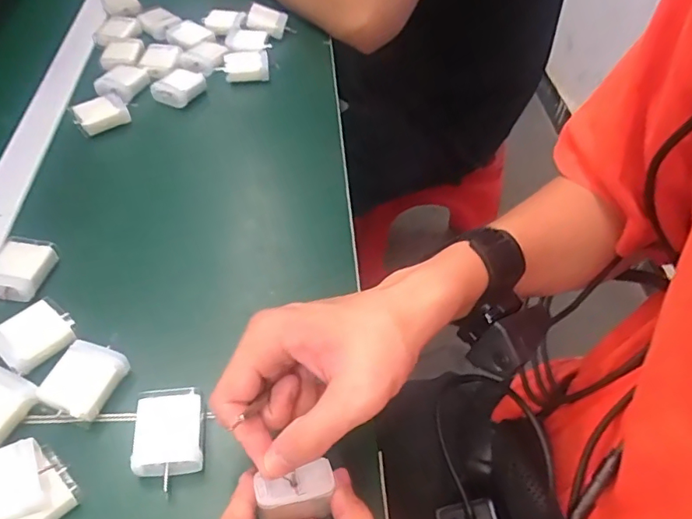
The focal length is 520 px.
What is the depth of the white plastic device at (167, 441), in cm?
32.5
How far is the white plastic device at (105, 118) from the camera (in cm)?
52.7
